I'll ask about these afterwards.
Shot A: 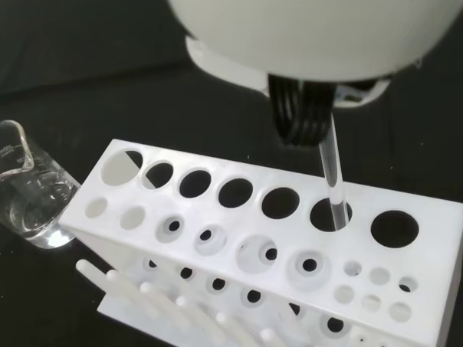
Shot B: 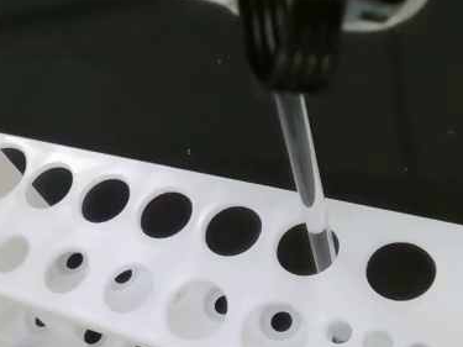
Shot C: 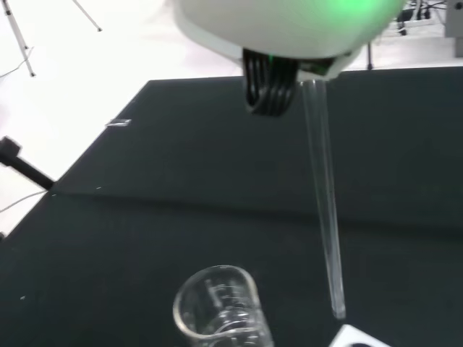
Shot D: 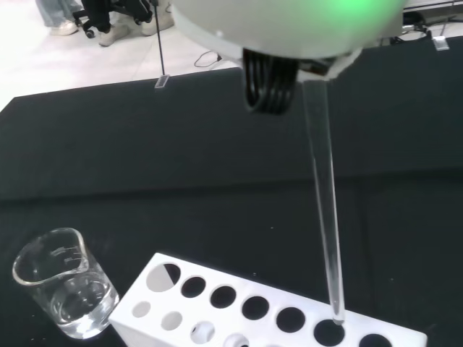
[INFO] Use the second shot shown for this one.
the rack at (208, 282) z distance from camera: 0.268 metres
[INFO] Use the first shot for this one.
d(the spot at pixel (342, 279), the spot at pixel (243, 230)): 0.059 metres
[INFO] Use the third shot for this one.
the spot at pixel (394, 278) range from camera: 0.446 metres
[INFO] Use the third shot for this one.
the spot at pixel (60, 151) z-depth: 2.218 metres
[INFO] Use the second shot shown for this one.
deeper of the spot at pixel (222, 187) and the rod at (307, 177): the spot at pixel (222, 187)
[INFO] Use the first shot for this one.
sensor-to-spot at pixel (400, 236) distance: 0.321 metres
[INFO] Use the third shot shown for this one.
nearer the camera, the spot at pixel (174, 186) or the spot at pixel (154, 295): the spot at pixel (154, 295)
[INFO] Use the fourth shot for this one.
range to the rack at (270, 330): 0.318 metres
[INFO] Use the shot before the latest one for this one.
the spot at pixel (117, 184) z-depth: 0.681 metres
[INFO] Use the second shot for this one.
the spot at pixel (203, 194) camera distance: 0.287 metres
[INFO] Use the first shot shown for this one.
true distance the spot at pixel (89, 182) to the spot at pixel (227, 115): 0.165 metres
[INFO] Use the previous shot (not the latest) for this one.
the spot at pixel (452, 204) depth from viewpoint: 0.497 metres
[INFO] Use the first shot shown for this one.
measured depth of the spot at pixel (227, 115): 0.438 metres
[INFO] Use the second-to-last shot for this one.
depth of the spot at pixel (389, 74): 0.725 metres
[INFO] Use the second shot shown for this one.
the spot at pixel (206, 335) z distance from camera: 0.259 metres
